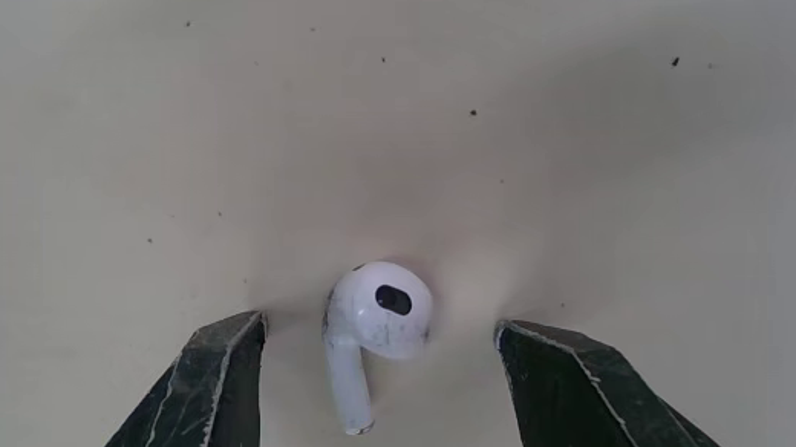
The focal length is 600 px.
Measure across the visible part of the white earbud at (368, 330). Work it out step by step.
True size ~ 2.5 cm
Edges: (331, 388), (409, 269)
Size in the image = sqrt((409 - 331)**2 + (388 - 269)**2) = 142 px
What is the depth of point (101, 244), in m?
0.107
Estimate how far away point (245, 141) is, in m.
0.101
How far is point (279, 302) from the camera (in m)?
0.108
